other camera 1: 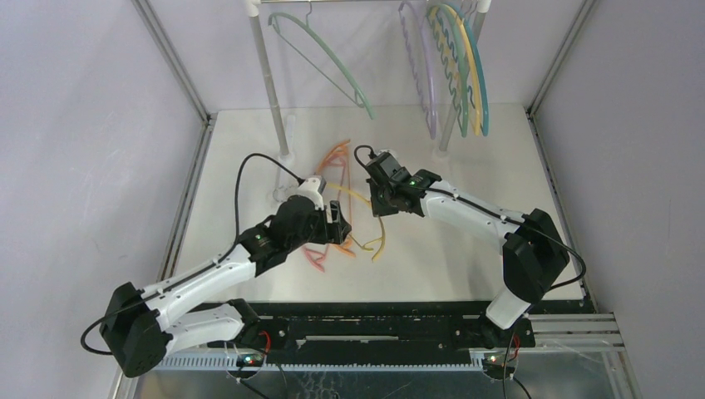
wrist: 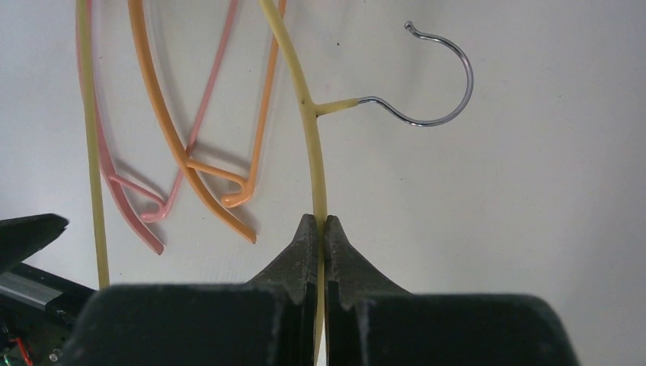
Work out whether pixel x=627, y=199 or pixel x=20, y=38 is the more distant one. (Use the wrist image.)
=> pixel x=20, y=38
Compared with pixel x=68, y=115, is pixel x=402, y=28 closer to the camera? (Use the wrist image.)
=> yes
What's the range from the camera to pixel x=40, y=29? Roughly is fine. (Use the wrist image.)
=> around 27 cm
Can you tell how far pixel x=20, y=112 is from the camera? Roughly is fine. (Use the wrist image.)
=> around 29 cm
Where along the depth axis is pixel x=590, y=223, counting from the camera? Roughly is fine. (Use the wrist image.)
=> around 23 cm
